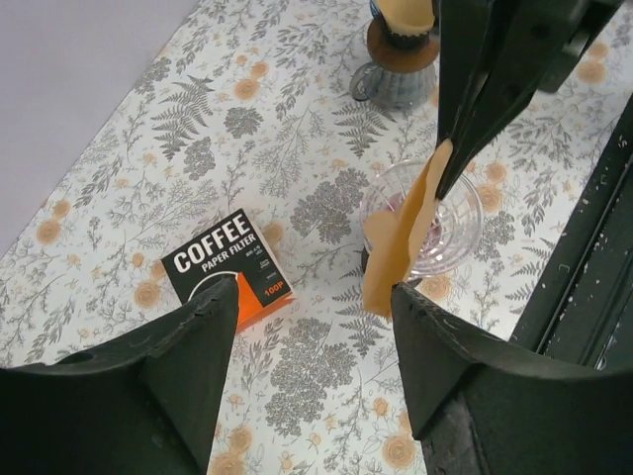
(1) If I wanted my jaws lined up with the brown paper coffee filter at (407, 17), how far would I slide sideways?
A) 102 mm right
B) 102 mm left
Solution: A) 102 mm right
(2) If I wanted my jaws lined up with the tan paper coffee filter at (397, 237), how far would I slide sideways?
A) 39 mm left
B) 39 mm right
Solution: B) 39 mm right
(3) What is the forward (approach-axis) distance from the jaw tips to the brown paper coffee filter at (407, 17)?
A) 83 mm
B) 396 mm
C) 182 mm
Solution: B) 396 mm
